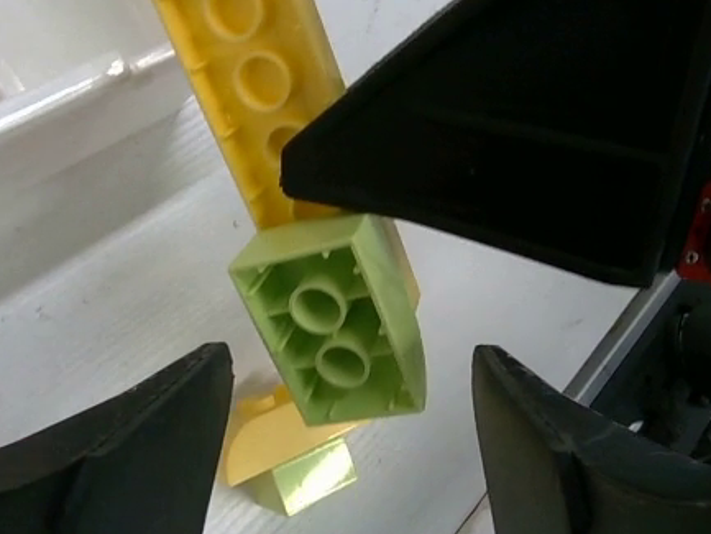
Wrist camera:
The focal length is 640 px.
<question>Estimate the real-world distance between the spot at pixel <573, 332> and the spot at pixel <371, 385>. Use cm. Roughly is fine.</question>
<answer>I get 24 centimetres.</answer>
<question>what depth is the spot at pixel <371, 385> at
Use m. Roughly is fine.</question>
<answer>The spot at pixel <371, 385> sits about 0.15 metres away.</answer>
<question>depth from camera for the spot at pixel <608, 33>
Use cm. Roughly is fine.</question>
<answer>Close to 11 centimetres.</answer>
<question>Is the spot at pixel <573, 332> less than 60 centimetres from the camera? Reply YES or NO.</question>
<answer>YES</answer>
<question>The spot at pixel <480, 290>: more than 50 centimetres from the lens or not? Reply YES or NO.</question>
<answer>NO</answer>
